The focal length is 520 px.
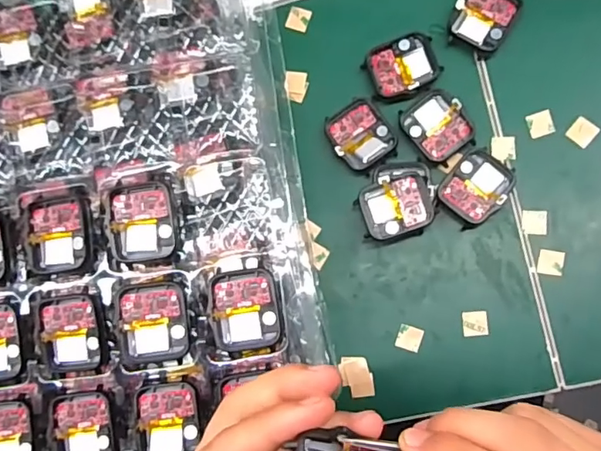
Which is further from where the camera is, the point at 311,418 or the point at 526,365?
the point at 526,365

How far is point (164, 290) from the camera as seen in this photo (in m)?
0.286

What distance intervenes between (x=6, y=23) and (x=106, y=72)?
7.1 centimetres

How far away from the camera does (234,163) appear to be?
302mm

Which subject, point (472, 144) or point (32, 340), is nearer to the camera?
point (32, 340)

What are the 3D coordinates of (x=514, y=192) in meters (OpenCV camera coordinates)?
(0.139, -0.019, 0.334)

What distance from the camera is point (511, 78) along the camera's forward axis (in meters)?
0.350

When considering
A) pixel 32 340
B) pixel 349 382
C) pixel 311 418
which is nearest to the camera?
pixel 311 418

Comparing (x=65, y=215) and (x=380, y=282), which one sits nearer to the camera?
(x=65, y=215)

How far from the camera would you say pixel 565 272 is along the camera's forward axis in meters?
0.321

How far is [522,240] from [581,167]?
0.060 m

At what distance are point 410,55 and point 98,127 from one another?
20.4 centimetres

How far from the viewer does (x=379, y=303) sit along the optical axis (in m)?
0.341

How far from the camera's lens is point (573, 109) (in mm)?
339

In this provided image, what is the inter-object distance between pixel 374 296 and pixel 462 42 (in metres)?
0.179

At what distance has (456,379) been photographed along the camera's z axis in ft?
1.052

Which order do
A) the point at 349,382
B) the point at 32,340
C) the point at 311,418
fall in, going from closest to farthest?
the point at 311,418 < the point at 32,340 < the point at 349,382

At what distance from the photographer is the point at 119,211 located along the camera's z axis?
11.62 inches

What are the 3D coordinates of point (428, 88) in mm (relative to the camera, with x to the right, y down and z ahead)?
(86, -88, 352)

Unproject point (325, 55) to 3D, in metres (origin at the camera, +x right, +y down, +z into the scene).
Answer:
(0.019, -0.115, 0.376)

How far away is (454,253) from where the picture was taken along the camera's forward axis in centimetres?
33.5

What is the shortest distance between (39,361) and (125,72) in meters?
0.174

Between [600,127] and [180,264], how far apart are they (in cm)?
27.7
